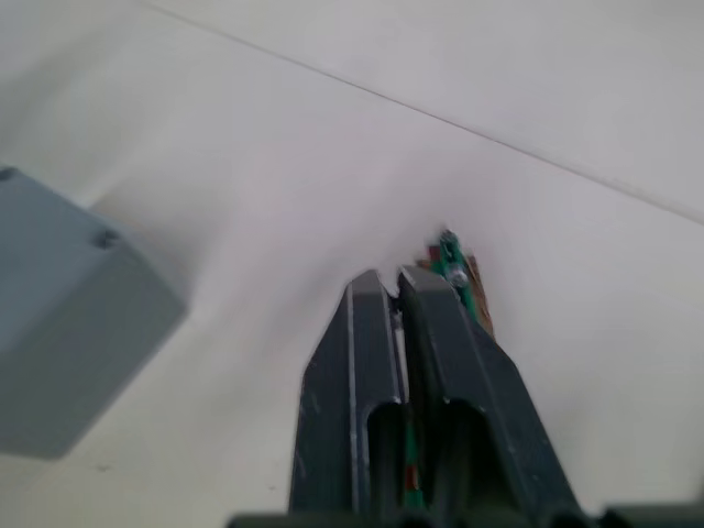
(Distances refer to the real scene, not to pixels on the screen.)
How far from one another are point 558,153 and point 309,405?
0.189m

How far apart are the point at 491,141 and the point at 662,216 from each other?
80mm

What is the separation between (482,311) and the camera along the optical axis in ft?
0.509

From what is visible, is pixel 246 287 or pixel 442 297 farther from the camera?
pixel 246 287

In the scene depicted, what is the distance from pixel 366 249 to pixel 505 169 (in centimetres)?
7.7

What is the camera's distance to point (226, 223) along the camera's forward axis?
0.198 m

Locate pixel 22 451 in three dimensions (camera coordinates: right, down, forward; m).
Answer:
(-0.111, 0.064, 0.144)

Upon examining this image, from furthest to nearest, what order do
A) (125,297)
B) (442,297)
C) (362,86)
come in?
(362,86), (125,297), (442,297)

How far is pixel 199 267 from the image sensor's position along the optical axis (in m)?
0.187

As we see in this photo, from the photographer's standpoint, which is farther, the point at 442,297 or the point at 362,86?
the point at 362,86

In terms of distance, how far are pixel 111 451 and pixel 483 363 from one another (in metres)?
0.144

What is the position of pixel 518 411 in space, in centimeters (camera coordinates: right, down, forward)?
(2.4, 2.1, 6.1)

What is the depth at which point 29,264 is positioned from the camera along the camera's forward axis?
12.9 cm

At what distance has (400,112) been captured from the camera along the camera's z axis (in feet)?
0.751

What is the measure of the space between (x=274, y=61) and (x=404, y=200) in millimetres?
138

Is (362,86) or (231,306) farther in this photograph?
(362,86)

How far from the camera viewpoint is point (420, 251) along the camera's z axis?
180 millimetres

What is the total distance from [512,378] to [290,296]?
12.1 cm

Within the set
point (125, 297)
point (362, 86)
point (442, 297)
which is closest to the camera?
point (442, 297)

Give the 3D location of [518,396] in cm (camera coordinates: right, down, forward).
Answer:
(2.4, 2.0, 6.3)

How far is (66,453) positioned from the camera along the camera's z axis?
15.2cm

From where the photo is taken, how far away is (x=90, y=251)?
0.132 m

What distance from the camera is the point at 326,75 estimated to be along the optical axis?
0.831 feet
